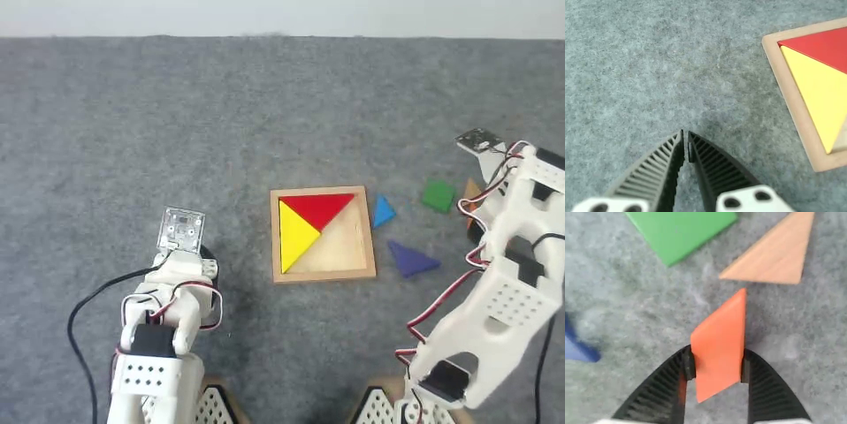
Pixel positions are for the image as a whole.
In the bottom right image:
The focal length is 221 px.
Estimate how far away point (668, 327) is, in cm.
12.7
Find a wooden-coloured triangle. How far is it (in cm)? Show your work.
Pixel: (776, 255)
Opposite edges: (764, 235), (801, 278)
Span in the image = sqrt((801 - 764)^2 + (278 - 235)^2) = 57 px
Physical span ≈ 2.7 cm
Depth = focal length * physical span / span in the image = 221 * 2.7 / 57 = 10.5 cm
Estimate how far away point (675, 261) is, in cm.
10.3
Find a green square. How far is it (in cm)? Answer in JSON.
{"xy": [679, 224], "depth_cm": 9.6}
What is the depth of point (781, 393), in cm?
9.2
